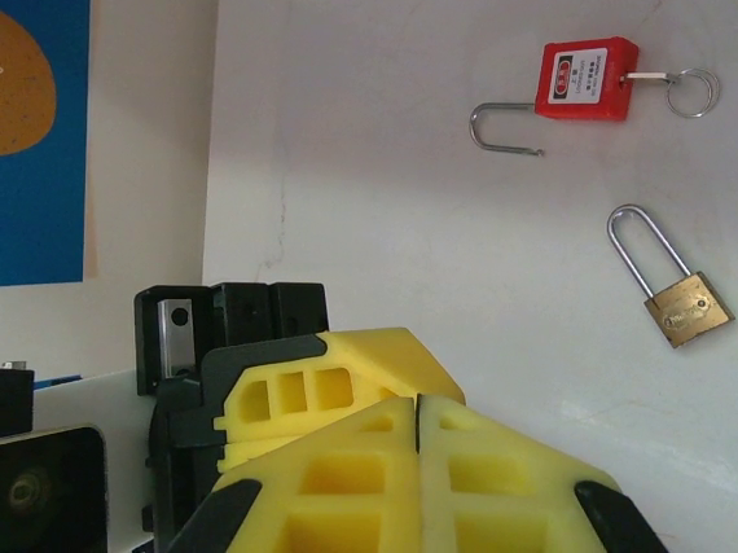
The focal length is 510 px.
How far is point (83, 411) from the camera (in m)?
0.142
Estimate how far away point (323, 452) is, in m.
0.071
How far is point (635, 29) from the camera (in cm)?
26.2
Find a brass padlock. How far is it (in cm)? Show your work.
Pixel: (686, 310)
Opposite edges: (616, 210), (704, 332)
Apparent size = sqrt((704 - 616)**2 + (332 - 210)**2) = 150 px
Physical size ~ 7.4 cm
Distance = focal length * physical size / apparent size = 510 * 7.4 / 150 = 25.2 cm
